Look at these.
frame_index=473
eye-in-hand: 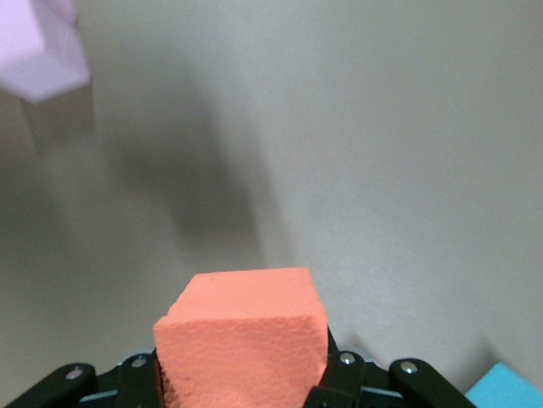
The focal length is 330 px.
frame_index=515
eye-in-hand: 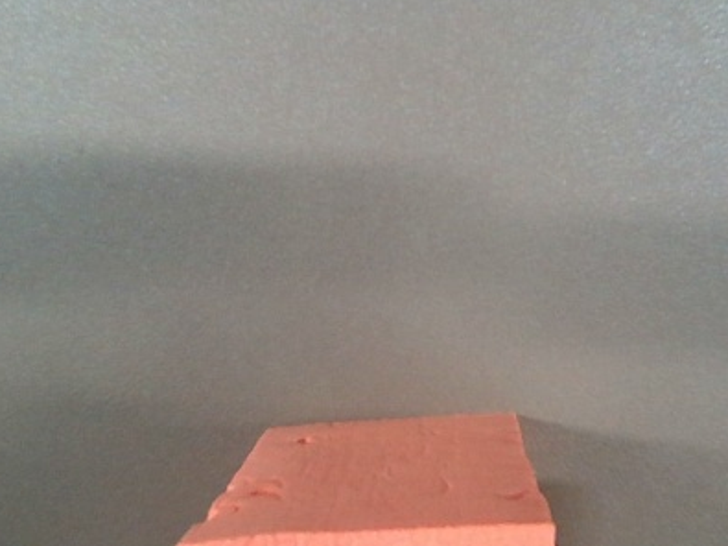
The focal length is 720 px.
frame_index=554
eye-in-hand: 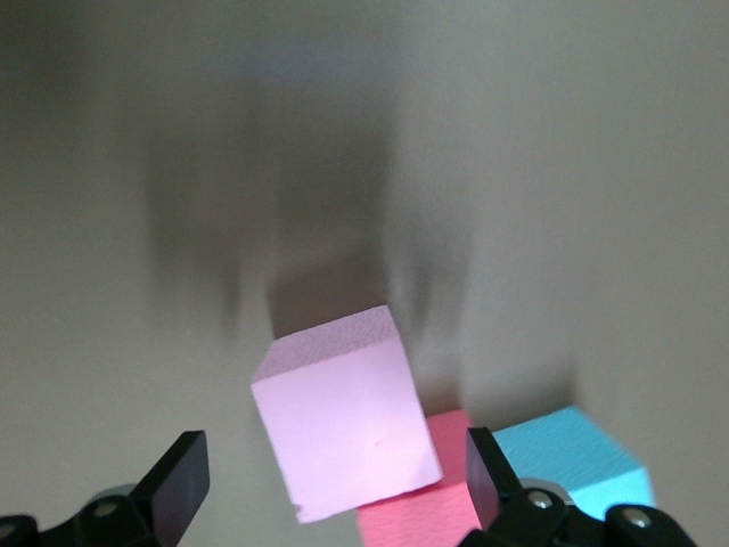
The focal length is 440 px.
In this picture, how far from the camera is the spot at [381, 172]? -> 8.4 inches
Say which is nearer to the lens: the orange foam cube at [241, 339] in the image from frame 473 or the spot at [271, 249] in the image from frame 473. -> the orange foam cube at [241, 339] in the image from frame 473
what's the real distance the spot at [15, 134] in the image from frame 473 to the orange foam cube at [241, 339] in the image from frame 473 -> 13.0 inches
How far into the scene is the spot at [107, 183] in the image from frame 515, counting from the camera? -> 6.6 inches
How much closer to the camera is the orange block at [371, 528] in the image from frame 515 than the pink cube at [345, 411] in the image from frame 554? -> 2.4 inches
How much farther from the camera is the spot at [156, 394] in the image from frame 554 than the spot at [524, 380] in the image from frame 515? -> 2.4 inches
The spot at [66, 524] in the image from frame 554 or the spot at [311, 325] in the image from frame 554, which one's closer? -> the spot at [66, 524] in the image from frame 554
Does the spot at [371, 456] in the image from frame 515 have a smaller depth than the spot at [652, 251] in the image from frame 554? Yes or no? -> yes
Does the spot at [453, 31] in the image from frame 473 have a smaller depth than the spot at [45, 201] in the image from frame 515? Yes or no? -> no
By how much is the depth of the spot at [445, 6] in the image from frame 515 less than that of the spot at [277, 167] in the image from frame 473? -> 6.0 inches
